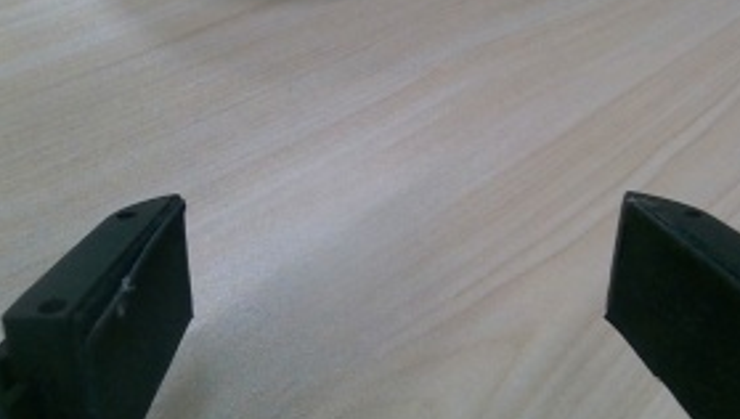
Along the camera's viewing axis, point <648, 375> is 150 millimetres out.
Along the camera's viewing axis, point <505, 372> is 141 millimetres out.
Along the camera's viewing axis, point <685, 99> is 202 millimetres out.
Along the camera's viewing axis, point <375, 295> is 142 millimetres out.
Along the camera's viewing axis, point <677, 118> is 197 millimetres out.
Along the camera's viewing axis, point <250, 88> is 159 millimetres out.
